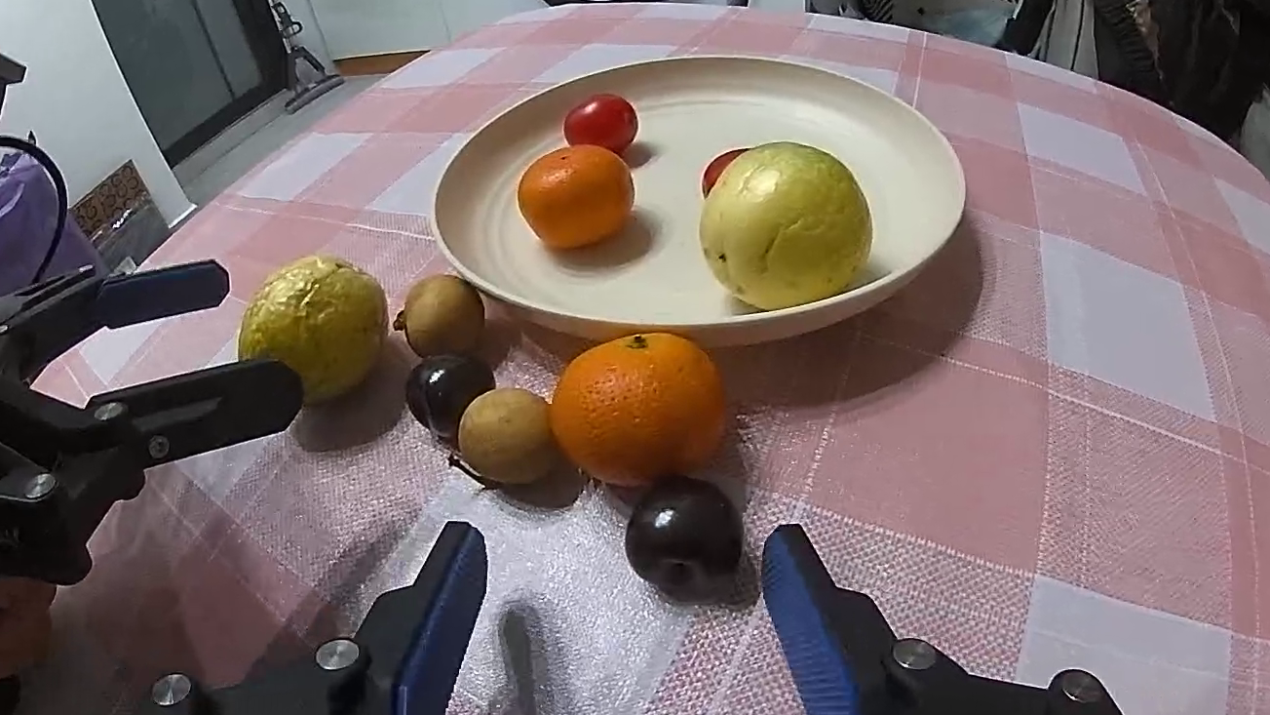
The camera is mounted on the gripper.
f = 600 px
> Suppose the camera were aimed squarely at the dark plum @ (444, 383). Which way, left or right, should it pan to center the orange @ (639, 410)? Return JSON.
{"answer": "right"}
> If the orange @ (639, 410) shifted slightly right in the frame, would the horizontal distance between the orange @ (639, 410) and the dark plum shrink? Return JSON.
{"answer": "no"}
